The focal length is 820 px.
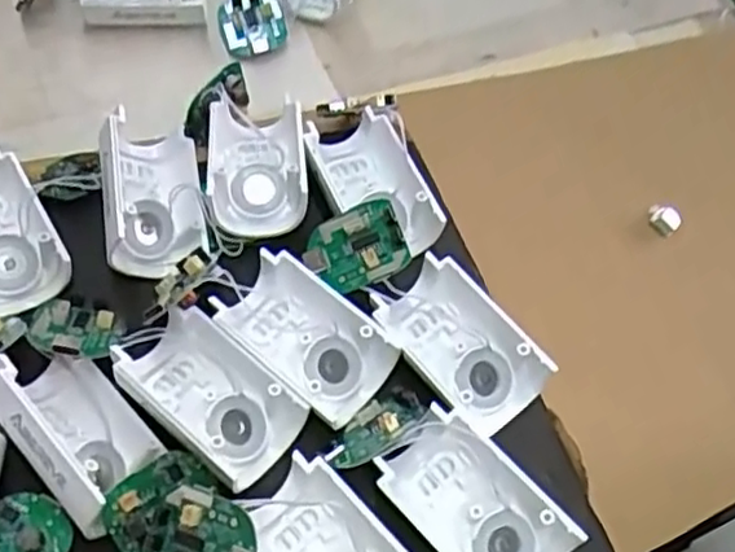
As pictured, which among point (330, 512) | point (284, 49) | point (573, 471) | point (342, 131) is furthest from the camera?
point (284, 49)

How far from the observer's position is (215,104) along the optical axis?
12.15 inches

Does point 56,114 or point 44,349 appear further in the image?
point 56,114

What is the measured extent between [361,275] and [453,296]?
1.34 inches

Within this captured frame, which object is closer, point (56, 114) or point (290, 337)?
point (290, 337)

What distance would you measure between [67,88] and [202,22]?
6.8 cm

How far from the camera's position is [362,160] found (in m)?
0.319

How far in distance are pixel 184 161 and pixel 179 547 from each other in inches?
5.73

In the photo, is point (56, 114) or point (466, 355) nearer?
point (466, 355)

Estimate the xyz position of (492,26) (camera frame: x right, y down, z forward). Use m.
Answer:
(0.060, -0.119, 0.393)

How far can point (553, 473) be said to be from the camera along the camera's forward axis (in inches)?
10.92

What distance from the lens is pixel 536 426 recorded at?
281 mm

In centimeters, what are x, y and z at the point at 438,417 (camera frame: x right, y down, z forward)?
(2.2, 4.4, 25.3)

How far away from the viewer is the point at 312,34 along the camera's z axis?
1.238 feet

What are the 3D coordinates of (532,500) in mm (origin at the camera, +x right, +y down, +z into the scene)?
(50, 69, 252)

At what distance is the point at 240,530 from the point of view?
0.225 meters

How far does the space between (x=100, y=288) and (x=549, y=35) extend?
244 millimetres

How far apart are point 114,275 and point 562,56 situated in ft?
0.757

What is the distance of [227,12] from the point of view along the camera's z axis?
1.213ft

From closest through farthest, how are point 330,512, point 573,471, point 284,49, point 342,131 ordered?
point 330,512 < point 573,471 < point 342,131 < point 284,49

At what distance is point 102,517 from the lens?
0.236 metres

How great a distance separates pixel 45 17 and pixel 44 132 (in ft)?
0.235

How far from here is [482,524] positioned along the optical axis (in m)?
0.245
